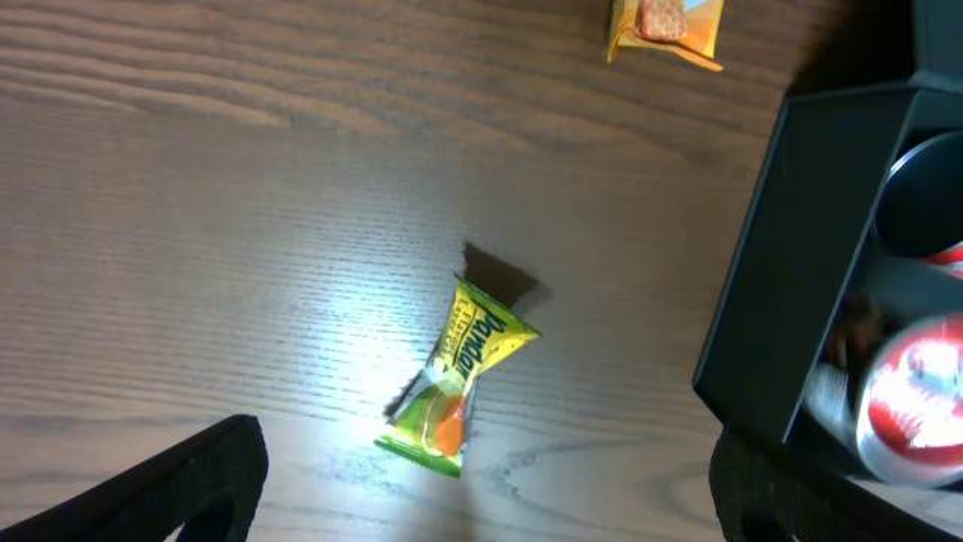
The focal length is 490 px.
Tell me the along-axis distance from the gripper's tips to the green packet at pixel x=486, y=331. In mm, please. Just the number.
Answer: 149
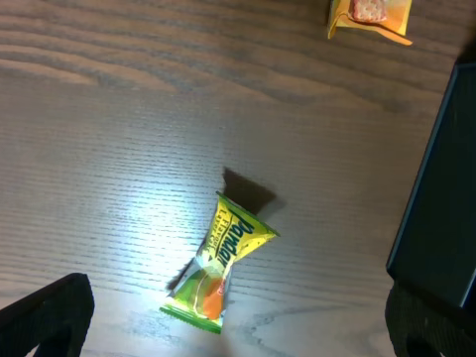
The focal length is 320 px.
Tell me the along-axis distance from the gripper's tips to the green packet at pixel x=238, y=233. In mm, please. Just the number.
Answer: 125
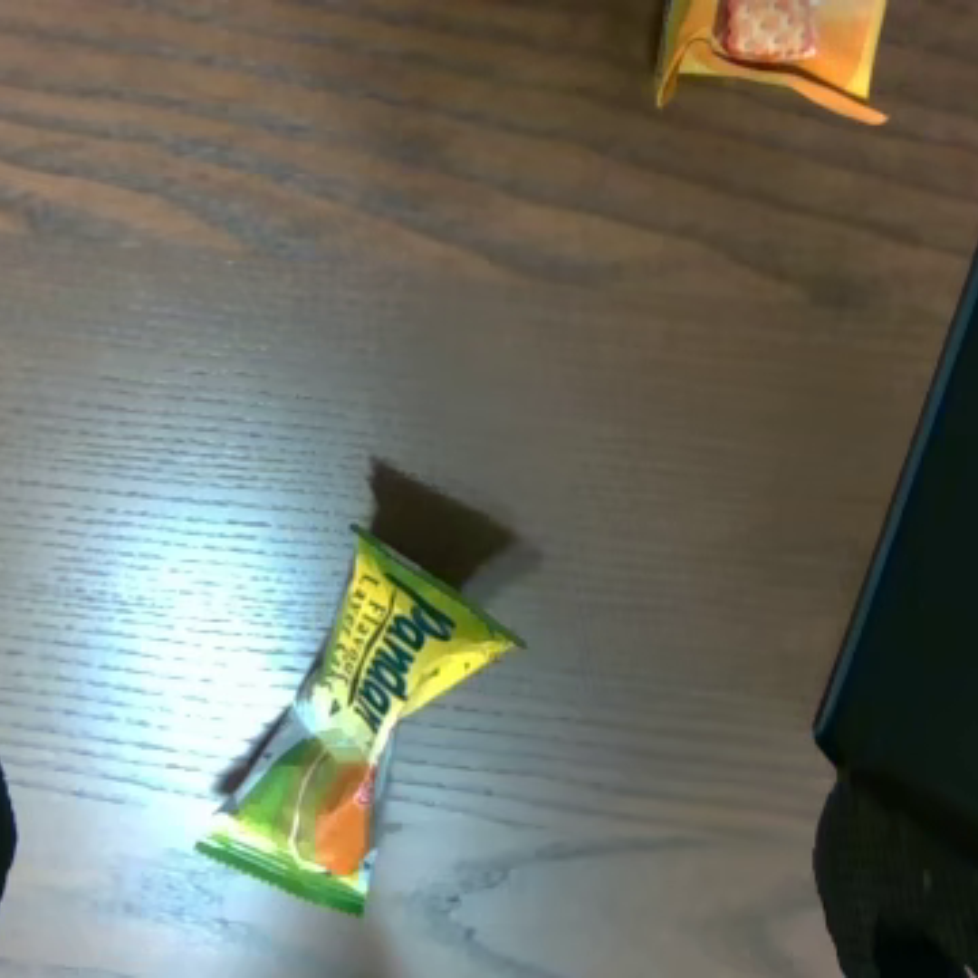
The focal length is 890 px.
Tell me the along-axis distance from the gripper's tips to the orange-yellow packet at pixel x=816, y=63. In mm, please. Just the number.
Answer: 165
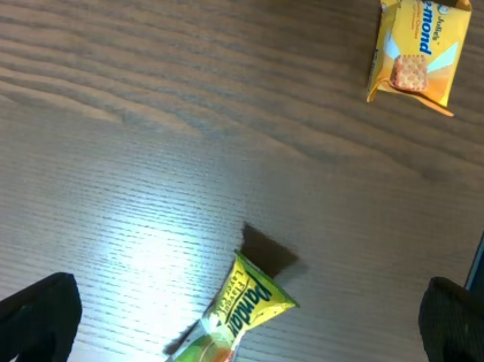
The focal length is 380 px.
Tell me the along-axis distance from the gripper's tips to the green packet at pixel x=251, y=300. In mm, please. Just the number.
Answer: 112
